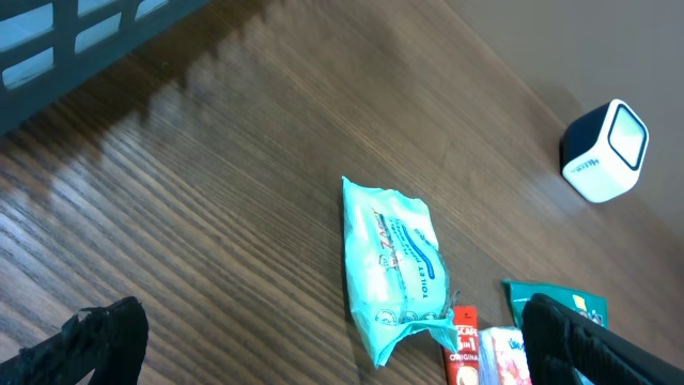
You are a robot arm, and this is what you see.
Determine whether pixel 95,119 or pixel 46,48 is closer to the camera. Pixel 46,48
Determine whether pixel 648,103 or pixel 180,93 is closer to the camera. Pixel 180,93
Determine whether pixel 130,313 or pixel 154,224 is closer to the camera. Pixel 130,313
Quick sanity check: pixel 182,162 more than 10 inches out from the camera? No
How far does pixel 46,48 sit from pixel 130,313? ~4.7 inches
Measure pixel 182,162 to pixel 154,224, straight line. ~1.6 inches
